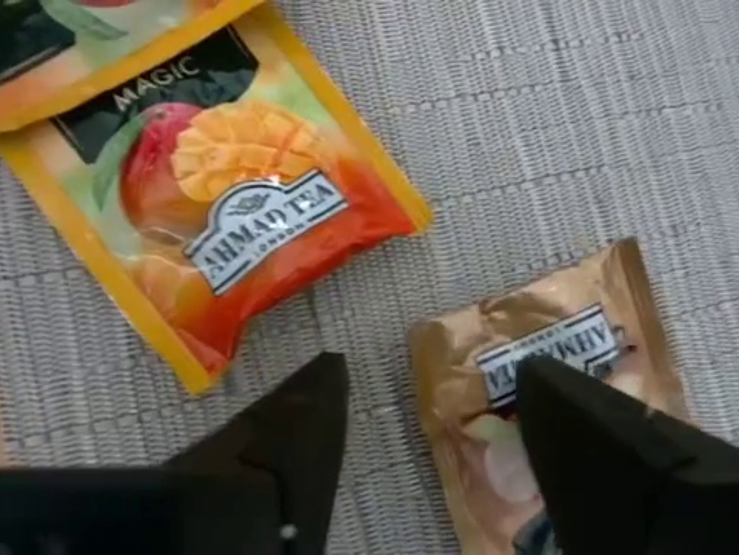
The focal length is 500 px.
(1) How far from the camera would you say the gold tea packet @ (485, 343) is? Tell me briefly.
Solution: Approximately 4 in.
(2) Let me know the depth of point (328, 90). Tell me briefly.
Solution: Estimated at 4 in.
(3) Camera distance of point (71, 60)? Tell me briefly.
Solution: It's roughly 4 in from the lens.
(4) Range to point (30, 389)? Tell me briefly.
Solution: Roughly 4 in.
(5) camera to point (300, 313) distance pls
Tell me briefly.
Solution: I'd say 4 in.
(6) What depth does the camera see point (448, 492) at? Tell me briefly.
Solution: Close to 4 in.
